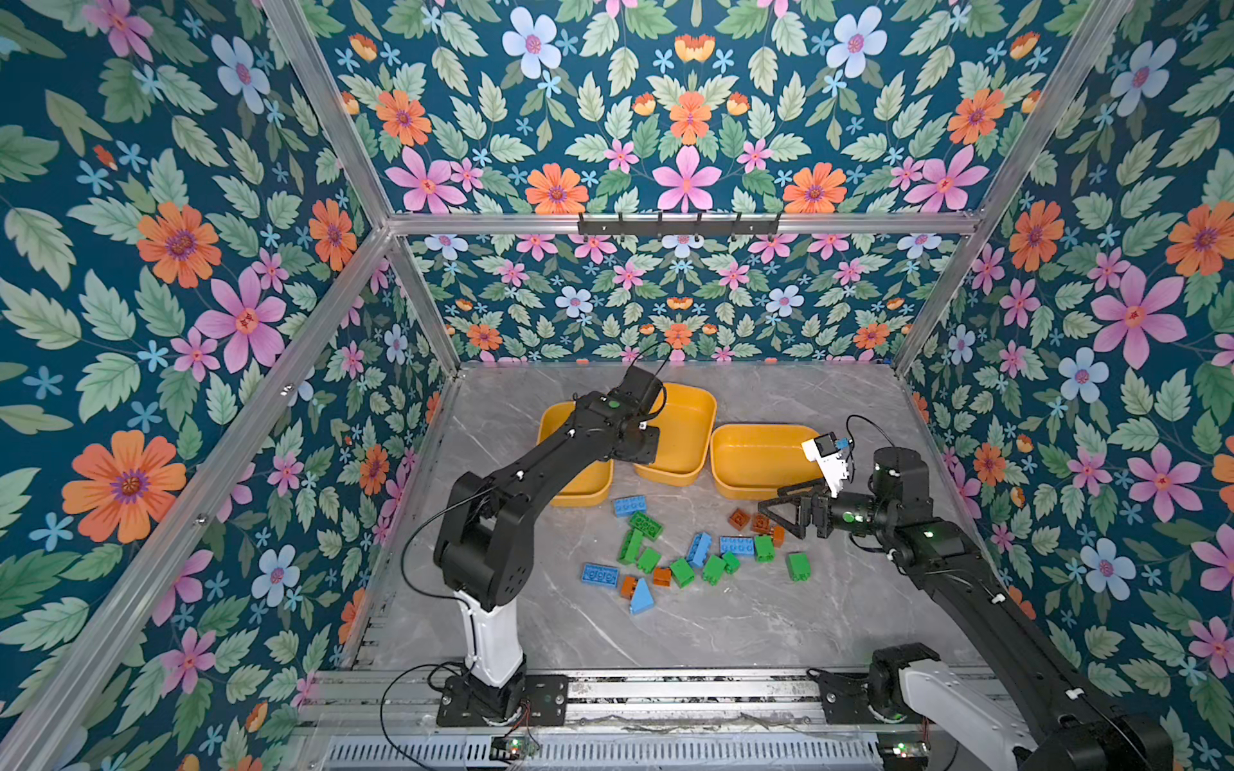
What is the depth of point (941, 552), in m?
0.553
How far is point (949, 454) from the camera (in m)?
1.080
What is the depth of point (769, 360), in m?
1.256
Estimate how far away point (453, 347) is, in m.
1.216
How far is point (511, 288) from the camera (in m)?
1.081
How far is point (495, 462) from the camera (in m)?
1.040
